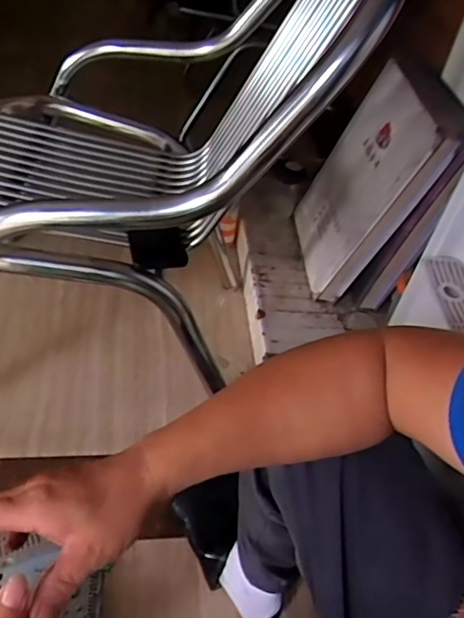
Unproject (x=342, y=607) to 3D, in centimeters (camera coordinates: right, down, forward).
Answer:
(10.0, 27.0, 50.9)

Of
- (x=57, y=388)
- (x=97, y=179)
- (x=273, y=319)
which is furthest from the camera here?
(x=273, y=319)

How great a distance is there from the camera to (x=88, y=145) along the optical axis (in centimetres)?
102.0

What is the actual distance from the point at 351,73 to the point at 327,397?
0.33 meters

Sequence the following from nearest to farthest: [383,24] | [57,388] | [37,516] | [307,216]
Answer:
[37,516] → [383,24] → [57,388] → [307,216]

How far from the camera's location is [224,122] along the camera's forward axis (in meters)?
1.02

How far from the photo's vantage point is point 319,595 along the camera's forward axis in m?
0.52

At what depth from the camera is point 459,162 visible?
1.02 meters

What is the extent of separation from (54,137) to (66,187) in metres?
0.13

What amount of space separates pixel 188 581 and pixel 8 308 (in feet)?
2.42

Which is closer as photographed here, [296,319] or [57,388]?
[57,388]

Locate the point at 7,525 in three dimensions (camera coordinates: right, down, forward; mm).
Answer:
(-151, 146, 375)

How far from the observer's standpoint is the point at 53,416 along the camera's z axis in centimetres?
104.4

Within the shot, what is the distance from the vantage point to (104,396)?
106.0 centimetres

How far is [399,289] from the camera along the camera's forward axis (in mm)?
1230

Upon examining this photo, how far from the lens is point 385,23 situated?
1.788 ft

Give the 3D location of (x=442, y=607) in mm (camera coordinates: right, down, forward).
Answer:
(178, 252, 478)

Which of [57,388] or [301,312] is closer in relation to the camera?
[57,388]

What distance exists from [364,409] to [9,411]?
0.80 meters

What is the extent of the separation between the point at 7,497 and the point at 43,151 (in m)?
0.72

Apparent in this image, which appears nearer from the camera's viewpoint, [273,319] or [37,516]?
[37,516]

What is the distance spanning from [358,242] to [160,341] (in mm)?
457

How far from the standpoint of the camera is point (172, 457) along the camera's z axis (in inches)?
16.34
